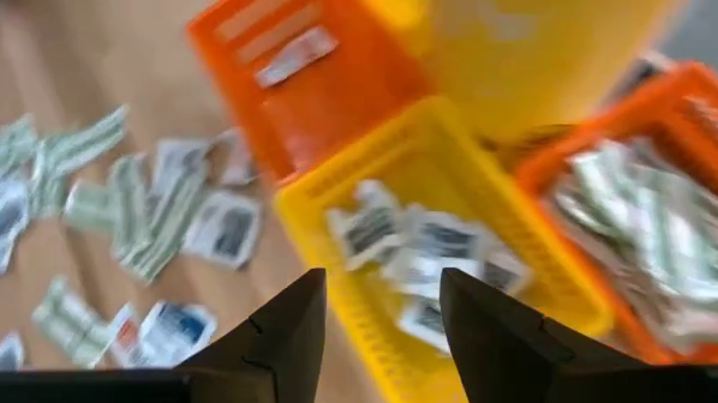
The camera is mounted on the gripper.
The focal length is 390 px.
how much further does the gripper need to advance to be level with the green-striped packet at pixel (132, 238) Around 18.4 cm
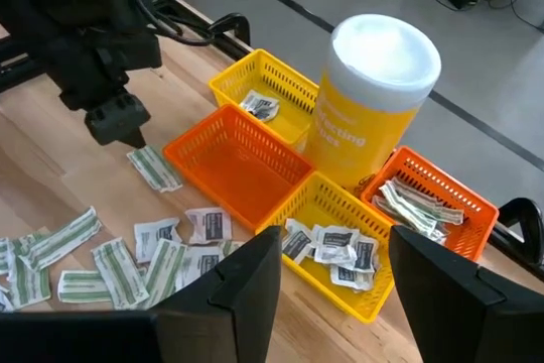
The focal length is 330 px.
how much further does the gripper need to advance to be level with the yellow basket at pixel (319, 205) Around 30.1 cm
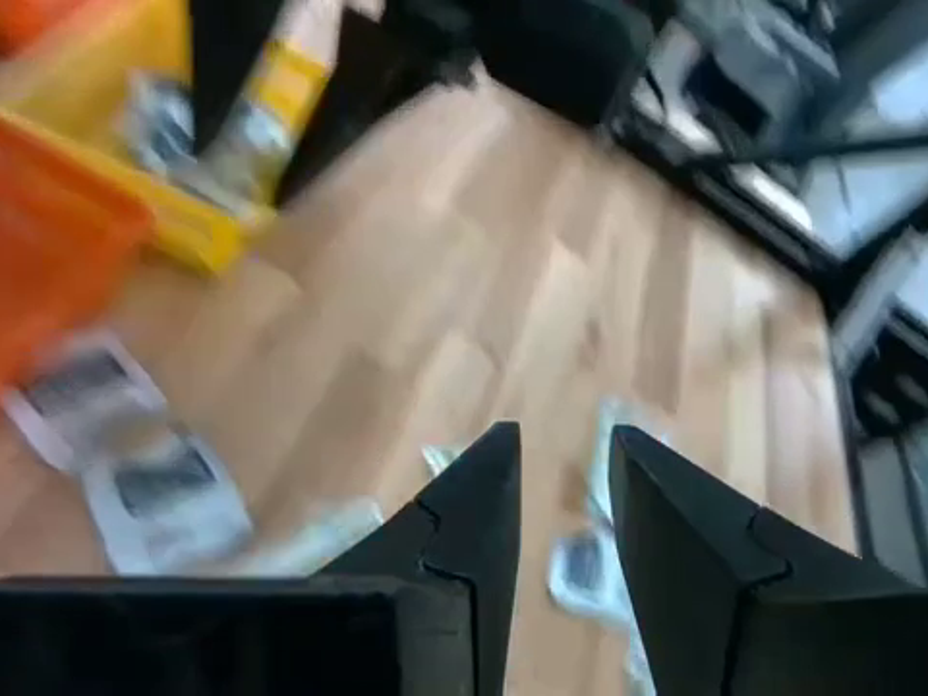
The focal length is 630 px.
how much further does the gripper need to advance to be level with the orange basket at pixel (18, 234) Around 18.2 cm
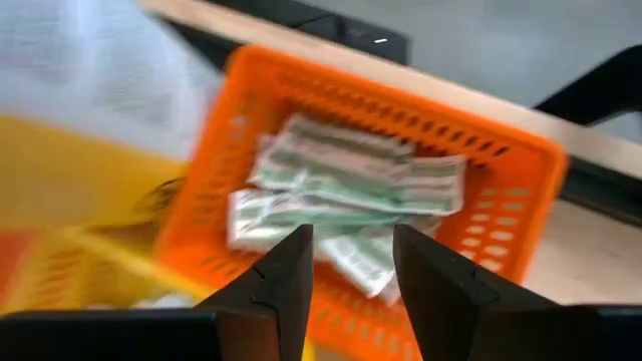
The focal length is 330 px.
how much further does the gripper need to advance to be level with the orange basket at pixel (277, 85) Around 8.5 cm
